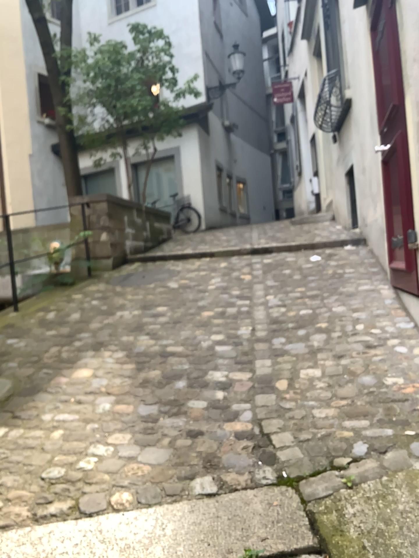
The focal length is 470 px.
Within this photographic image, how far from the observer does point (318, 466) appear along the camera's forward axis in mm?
1571

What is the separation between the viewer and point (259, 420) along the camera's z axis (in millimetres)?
1907

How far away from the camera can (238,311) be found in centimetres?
332

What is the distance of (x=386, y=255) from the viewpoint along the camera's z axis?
326 cm

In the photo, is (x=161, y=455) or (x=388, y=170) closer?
(x=161, y=455)

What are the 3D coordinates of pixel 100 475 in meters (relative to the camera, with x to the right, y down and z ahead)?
(-0.37, 0.70, 1.62)

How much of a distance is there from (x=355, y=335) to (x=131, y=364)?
124 cm

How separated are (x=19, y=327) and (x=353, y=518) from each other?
9.03 feet

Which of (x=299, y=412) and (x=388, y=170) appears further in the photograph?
(x=388, y=170)

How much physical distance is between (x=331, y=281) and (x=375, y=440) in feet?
7.42

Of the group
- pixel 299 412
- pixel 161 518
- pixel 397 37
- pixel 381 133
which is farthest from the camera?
pixel 381 133

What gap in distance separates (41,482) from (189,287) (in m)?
2.59

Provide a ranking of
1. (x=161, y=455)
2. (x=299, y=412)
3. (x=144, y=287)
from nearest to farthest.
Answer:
(x=161, y=455) < (x=299, y=412) < (x=144, y=287)

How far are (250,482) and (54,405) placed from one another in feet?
3.57

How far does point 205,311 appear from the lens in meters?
3.38

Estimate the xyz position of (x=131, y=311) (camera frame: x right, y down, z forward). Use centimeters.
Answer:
(-58, 29, 353)

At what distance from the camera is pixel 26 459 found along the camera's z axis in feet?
5.80

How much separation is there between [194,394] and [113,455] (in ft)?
1.77

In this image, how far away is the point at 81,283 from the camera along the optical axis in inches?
188

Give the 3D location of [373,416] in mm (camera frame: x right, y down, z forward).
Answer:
(626, 546, 1796)

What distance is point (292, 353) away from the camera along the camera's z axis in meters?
2.51

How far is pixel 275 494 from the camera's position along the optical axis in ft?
4.79

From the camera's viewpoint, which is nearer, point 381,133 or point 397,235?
point 381,133
